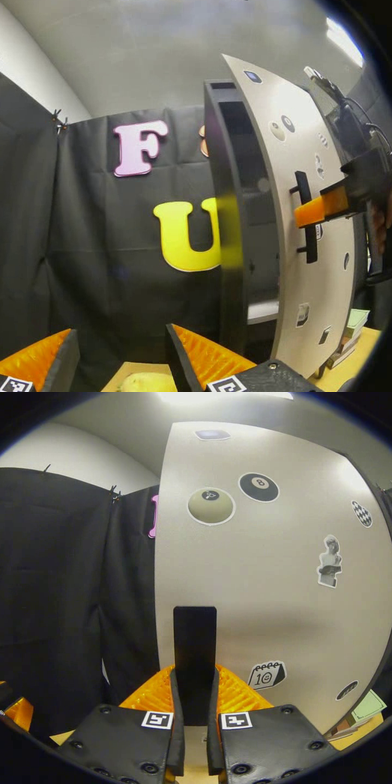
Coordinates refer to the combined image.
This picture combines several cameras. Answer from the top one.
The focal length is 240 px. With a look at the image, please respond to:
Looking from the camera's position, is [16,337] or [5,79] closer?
[16,337]

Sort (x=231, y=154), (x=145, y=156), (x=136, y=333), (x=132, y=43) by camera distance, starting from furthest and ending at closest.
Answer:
(x=132, y=43), (x=145, y=156), (x=136, y=333), (x=231, y=154)

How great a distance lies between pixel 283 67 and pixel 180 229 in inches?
103.08

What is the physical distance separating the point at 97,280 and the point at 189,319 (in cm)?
47.1

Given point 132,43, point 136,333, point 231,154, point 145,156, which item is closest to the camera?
point 231,154

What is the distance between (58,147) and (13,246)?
80.4 centimetres

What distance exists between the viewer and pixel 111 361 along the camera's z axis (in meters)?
0.822

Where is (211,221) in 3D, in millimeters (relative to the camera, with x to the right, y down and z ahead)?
(73, 126, 1057)

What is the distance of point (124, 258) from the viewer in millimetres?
998

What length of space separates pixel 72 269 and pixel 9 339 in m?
0.536

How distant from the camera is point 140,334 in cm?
86.8

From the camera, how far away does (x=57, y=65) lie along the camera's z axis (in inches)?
88.62

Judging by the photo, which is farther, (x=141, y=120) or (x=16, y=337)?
(x=141, y=120)

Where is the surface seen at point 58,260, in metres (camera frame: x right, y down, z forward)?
(-0.686, 0.377, 1.020)

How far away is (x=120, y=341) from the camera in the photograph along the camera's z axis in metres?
0.858

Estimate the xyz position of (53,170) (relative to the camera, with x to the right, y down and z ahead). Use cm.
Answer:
(-87.6, -20.0, 129.2)

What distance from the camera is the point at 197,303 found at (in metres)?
0.919

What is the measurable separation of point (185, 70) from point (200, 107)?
1668 millimetres

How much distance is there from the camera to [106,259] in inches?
39.37

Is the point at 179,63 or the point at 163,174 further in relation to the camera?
the point at 179,63

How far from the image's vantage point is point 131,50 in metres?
2.206

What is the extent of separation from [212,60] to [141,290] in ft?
8.878

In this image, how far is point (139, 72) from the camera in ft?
8.394
